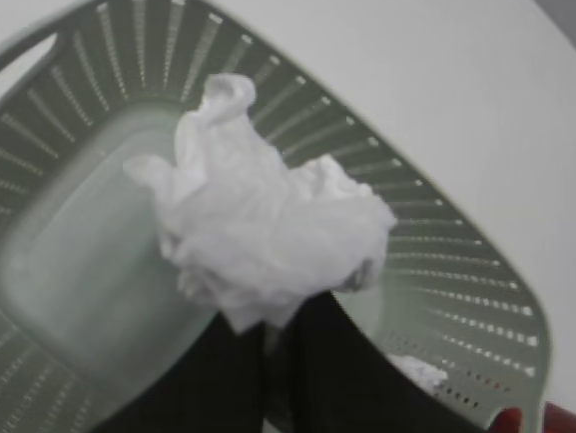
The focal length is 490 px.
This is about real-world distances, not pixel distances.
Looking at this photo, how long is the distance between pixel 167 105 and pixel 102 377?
0.126 m

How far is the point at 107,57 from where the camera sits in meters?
0.174

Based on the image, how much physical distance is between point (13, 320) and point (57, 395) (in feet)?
0.122

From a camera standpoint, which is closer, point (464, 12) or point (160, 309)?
point (160, 309)

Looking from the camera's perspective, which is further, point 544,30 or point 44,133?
point 544,30

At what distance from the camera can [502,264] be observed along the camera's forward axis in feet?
0.623

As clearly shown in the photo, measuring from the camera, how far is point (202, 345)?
3.27 inches

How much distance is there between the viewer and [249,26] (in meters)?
0.158

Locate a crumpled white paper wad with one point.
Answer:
(263, 228)

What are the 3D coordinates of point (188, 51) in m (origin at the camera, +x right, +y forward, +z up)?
(-0.038, 0.184, 0.062)

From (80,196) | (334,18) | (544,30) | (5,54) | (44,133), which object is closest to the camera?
(5,54)

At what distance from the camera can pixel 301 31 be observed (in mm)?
255

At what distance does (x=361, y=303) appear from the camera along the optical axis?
0.259 m

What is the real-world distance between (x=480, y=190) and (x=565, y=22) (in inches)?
4.96

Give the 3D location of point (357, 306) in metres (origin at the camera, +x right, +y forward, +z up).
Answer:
(0.037, 0.259, -0.047)

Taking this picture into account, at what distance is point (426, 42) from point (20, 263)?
9.29 inches

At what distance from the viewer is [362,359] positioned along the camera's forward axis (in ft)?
0.258

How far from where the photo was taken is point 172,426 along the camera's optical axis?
6.1cm
